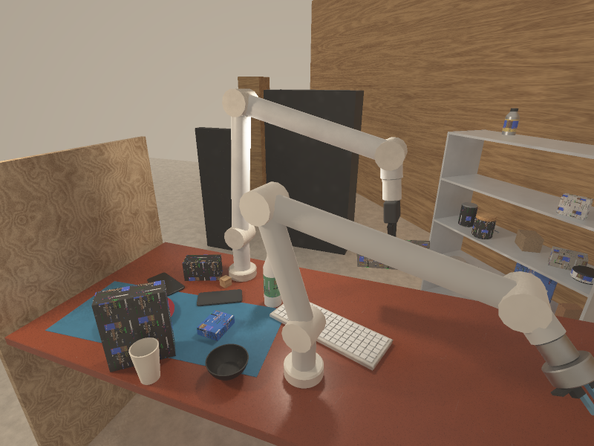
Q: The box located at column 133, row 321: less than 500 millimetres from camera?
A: No
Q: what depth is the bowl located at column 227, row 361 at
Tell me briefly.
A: That's 890 millimetres.
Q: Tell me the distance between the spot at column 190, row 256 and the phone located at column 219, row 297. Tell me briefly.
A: 236 millimetres
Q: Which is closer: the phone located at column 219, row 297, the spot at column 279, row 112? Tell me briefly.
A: The spot at column 279, row 112 is nearer.
